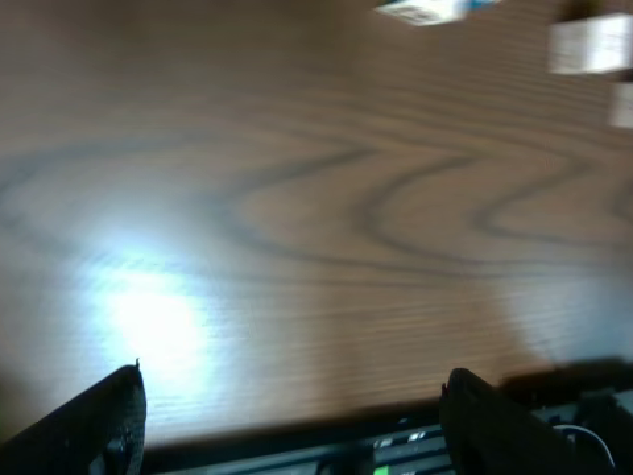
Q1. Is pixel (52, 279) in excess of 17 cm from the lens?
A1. yes

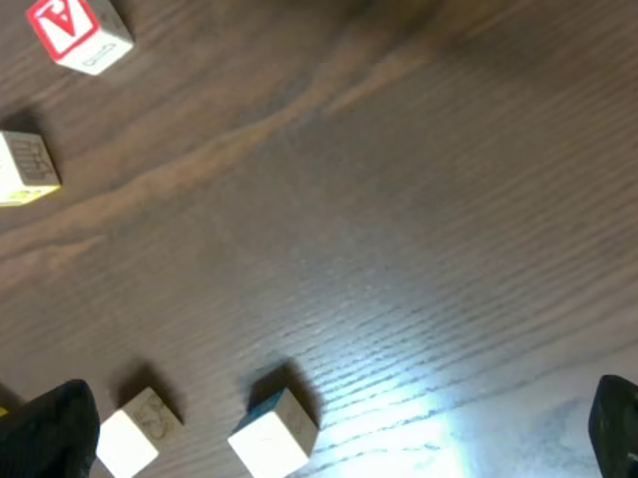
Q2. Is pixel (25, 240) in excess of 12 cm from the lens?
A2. yes

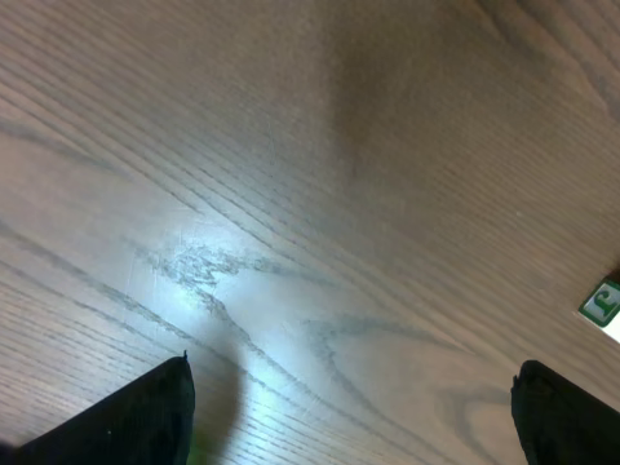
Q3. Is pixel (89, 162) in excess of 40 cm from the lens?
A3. no

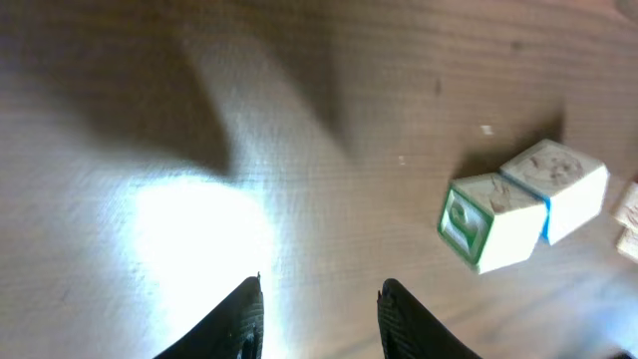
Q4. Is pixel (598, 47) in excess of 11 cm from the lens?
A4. yes

